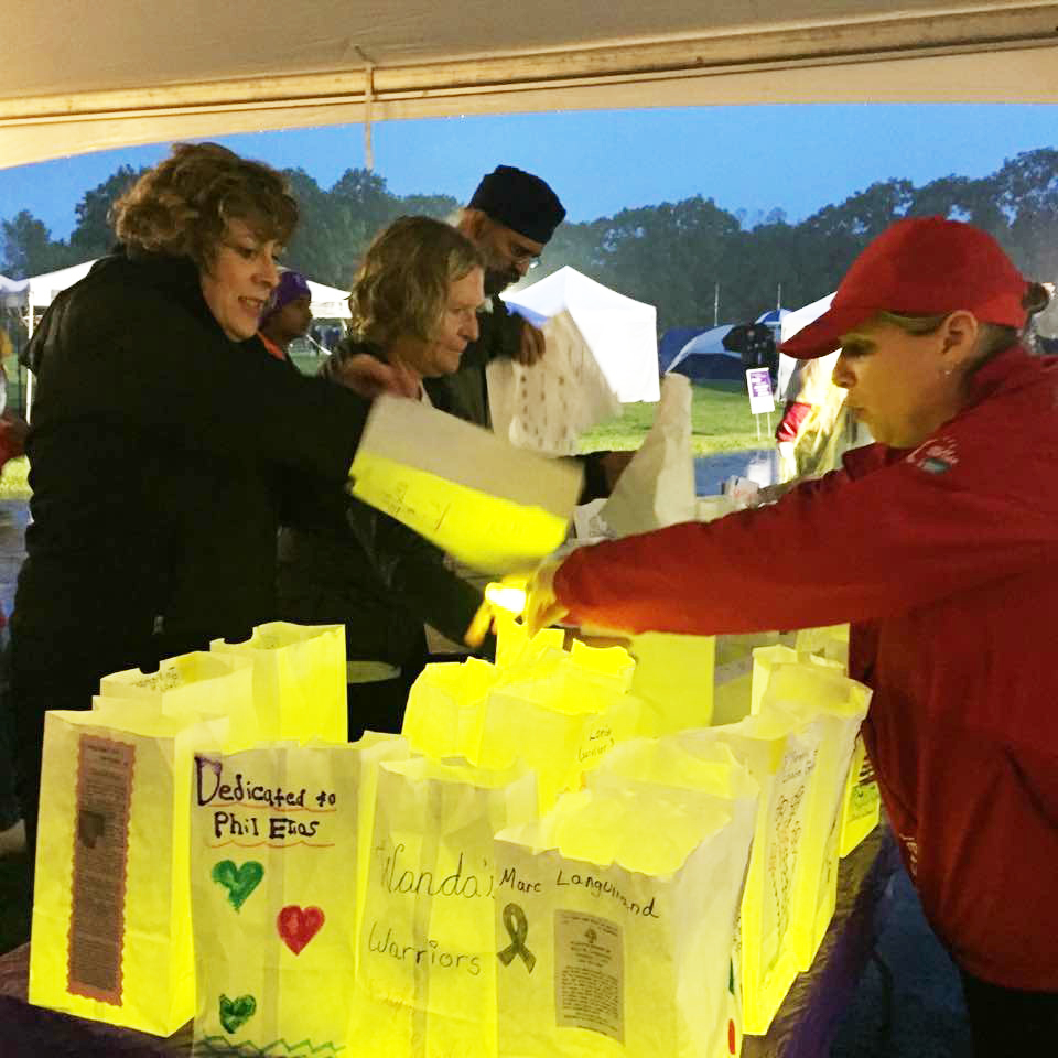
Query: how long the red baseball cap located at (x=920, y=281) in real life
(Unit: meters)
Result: Around 0.3 m.
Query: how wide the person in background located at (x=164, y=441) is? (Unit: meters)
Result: Around 0.4 m.
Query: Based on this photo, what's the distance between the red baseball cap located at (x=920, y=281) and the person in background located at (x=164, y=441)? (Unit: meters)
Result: Around 1.1 m.
